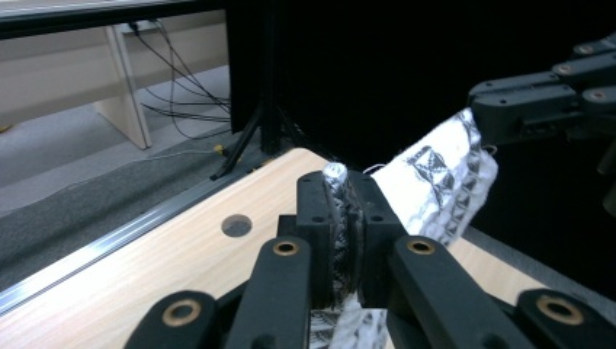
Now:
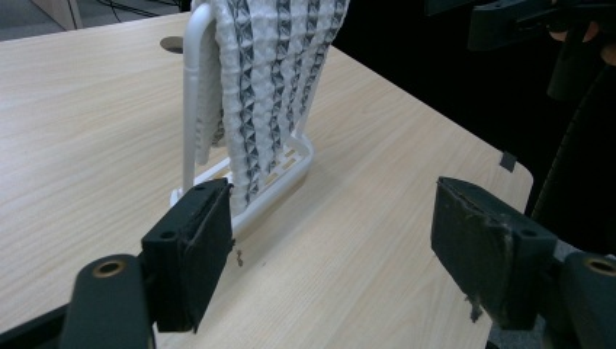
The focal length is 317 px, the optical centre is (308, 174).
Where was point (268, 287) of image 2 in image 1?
out of view
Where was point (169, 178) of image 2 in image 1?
out of view
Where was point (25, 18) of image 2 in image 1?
[108, 140]
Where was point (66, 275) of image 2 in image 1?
out of view
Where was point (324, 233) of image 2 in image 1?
out of view
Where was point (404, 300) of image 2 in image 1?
out of view
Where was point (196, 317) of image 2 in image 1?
on the gripper
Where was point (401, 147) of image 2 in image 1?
hidden
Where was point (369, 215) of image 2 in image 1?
out of view
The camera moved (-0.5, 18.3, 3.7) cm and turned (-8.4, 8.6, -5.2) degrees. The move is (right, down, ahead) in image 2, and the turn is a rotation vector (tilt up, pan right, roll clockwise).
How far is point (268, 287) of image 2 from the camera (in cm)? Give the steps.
Same point in image 1: out of view, so can't triangulate
Depth ≈ 25.8 cm
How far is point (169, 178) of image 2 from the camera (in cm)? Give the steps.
Same point in image 1: out of view, so can't triangulate
Depth ≈ 30.1 cm
